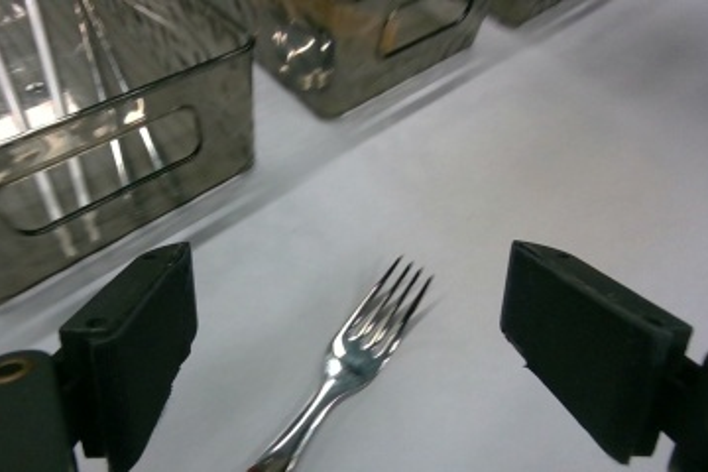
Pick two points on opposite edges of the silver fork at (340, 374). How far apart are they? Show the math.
True size ≈ 1.9 cm
Opposite edges: (324, 361), (360, 389)
Size in pixels = √((360 - 324)² + (389 - 361)²) = 46 px
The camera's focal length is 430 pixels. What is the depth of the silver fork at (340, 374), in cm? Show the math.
Depth = focal length · true size / size in pixels = 430 · 1.9 / 46 = 17.8 cm
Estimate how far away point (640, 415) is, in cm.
6.6
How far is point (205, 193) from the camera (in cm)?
22.7
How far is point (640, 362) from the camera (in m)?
0.065
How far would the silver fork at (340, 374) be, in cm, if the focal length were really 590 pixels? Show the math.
Depth = focal length · true size / size in pixels = 590 · 1.9 / 46 = 24.4 cm
